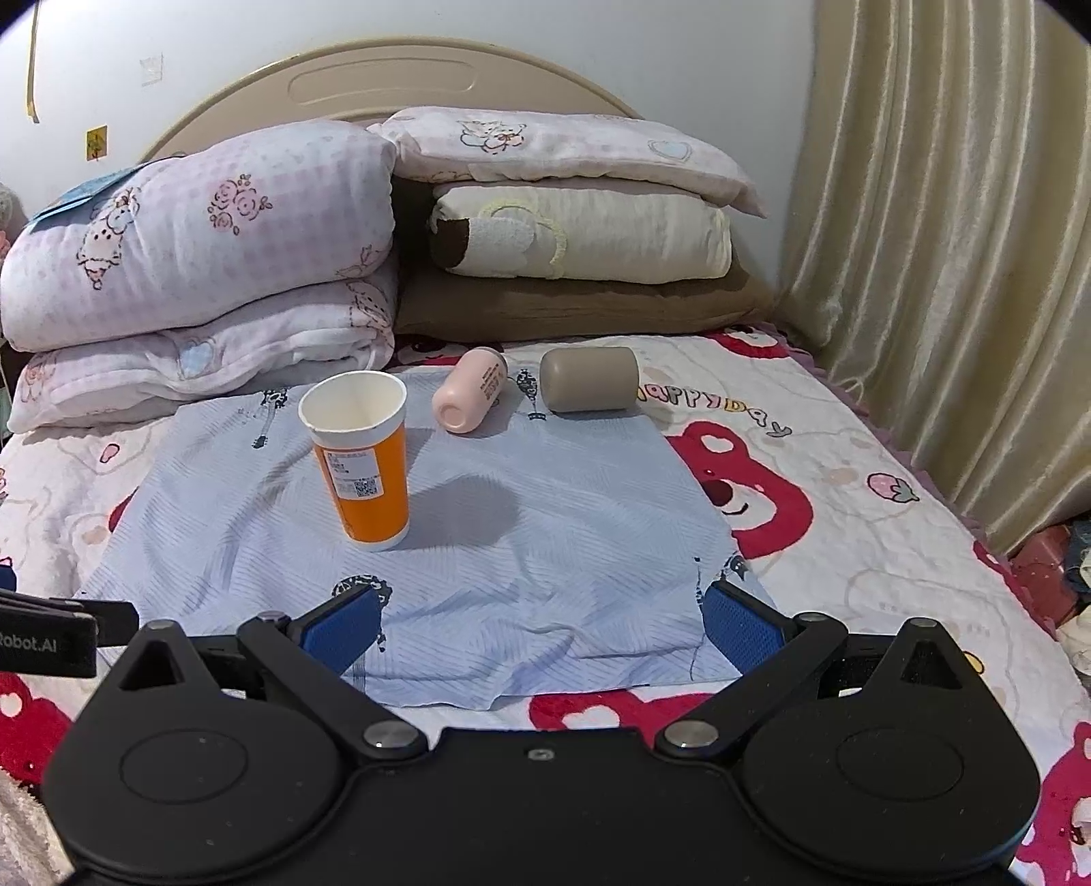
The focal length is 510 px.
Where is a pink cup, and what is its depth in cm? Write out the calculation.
Location: (471, 388)
Edge pixels: (448, 374), (492, 405)
Size in the image = sqrt((492 - 448)**2 + (405 - 374)**2) = 54 px
True size ~ 6.1 cm
Depth = focal length * true size / size in the image = 510 * 6.1 / 54 = 57.6 cm
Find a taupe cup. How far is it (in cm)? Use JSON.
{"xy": [590, 378], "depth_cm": 56.9}
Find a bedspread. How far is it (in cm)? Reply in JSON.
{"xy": [853, 477], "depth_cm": 58.0}
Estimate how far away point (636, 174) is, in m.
0.689
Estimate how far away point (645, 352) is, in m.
0.786
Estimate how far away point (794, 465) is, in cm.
59.5
